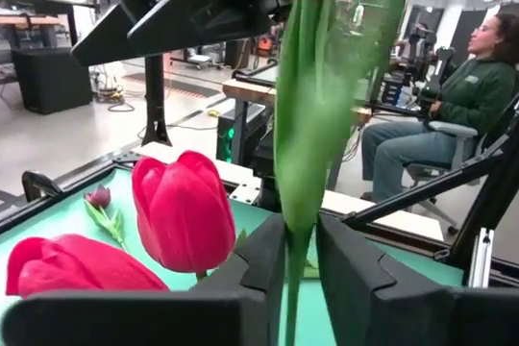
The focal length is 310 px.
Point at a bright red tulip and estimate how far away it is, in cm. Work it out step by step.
Location: (186, 222)
Edges: (138, 221), (229, 206)
Size in pixels = √((229 - 138)² + (221 - 206)²) = 92 px
Real size ≈ 3.1 cm
Distance = focal length · real size / size in pixels = 310 · 3.1 / 92 = 10.4 cm
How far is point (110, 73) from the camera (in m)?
4.210
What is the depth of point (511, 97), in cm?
160.8
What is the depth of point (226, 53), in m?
5.705
